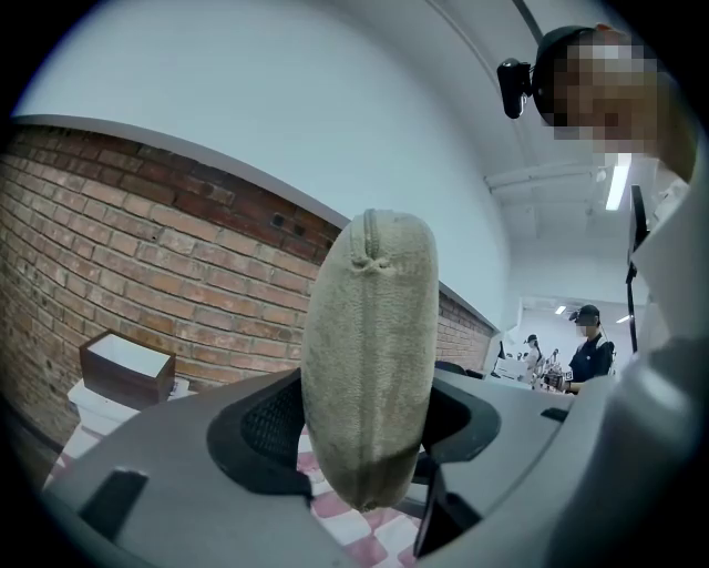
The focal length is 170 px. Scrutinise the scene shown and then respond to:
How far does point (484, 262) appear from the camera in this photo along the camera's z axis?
1.217m

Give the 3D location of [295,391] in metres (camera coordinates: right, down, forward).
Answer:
(-0.033, 0.059, 0.083)

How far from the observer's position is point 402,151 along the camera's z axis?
585 mm

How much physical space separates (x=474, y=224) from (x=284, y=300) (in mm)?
1344

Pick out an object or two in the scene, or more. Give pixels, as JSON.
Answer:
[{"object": "glasses case", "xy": [370, 332]}]

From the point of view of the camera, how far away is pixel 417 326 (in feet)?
0.222

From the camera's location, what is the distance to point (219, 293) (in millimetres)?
413

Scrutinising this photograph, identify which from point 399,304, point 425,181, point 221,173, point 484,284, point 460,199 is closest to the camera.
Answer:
point 399,304

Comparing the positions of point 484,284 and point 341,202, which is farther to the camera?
point 484,284

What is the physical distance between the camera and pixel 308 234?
55.3 cm

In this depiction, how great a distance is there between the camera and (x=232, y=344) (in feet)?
1.430

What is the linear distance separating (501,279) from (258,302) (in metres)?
2.450

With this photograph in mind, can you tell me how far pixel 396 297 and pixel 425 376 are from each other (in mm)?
39

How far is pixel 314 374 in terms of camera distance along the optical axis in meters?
0.078

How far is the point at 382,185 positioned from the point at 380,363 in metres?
0.622

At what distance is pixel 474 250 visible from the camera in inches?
41.62

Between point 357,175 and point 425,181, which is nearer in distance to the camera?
point 357,175

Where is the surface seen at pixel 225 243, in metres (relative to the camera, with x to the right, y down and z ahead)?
(-0.377, -0.130, 0.412)
